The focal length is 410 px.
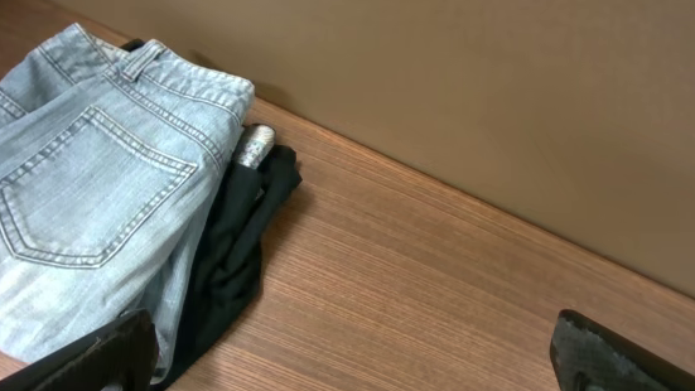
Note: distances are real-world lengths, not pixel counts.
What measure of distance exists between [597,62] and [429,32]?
115 millimetres

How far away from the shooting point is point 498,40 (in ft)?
0.913

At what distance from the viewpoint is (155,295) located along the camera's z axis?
0.326 metres

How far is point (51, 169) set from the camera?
0.353m

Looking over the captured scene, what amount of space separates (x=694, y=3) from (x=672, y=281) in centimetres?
33.7

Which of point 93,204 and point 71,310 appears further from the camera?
point 93,204

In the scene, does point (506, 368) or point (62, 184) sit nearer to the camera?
point (62, 184)

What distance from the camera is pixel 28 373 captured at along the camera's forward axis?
0.066 meters

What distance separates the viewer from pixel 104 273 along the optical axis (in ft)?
1.010

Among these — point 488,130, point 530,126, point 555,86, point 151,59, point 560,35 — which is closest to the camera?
point 560,35

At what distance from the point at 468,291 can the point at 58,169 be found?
39.3 centimetres

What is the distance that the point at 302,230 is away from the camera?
1.376 feet

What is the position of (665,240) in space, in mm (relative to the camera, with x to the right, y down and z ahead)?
(303, 43, 379)

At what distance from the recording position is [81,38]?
385 millimetres

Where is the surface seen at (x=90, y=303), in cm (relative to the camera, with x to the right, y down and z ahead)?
(-18.3, 7.7, 29.6)

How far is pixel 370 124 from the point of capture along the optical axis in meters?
0.430

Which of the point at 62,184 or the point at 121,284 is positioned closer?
the point at 121,284

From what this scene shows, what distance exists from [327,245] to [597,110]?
26.3 cm

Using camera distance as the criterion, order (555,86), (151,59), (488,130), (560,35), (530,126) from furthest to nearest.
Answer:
(151,59)
(488,130)
(530,126)
(555,86)
(560,35)

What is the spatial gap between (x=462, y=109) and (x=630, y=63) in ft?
0.421

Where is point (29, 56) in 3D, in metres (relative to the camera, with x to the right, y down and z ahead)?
(-0.289, -0.127, 0.373)

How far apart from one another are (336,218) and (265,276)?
9.2cm

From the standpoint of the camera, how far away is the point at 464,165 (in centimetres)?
41.8
